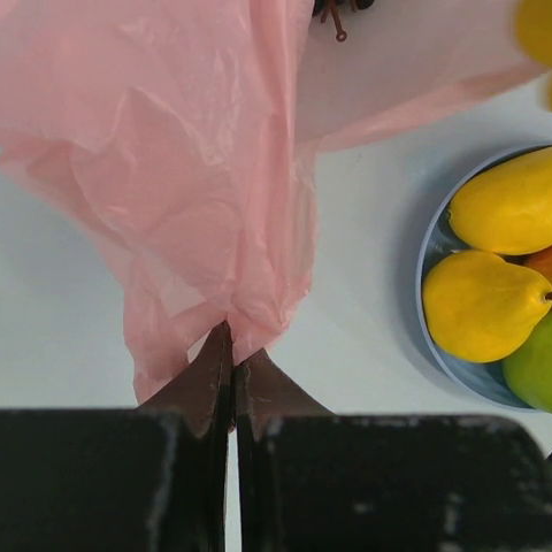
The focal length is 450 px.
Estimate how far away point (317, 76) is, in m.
0.316
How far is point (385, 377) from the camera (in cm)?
35.0
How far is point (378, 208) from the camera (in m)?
0.336
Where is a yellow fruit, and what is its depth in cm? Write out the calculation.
Location: (531, 200)
Edges: (514, 158), (549, 246)
Size in pixels = √((549 - 514)² + (246 - 158)²) = 95 px
Physical size ≈ 6.4 cm
Distance from the camera = focal length · physical size / size in pixels = 450 · 6.4 / 95 = 30.3 cm
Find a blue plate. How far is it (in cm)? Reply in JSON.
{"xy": [483, 380], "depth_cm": 34.6}
